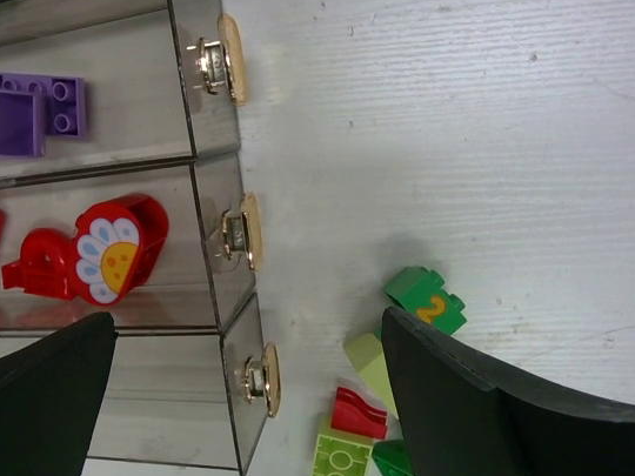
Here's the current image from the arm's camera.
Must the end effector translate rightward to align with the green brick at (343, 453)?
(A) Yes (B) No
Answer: (A)
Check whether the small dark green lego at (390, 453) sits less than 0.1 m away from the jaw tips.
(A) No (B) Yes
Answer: (A)
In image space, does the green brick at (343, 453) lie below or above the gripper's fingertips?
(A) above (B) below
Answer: (B)
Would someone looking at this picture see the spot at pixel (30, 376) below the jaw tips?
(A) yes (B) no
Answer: (A)
